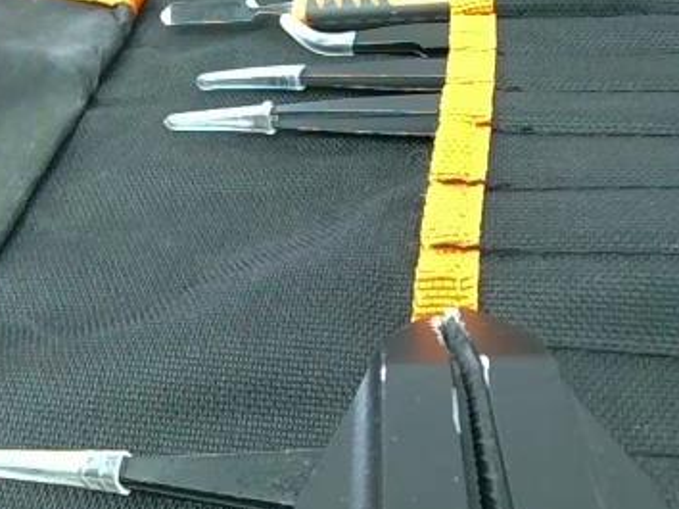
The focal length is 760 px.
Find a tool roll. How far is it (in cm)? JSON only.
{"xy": [4, 264], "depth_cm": 14.0}
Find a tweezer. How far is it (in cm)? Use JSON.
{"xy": [388, 72], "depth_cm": 15.7}
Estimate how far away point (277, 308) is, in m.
0.120
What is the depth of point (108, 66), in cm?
18.0
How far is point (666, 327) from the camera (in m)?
0.107
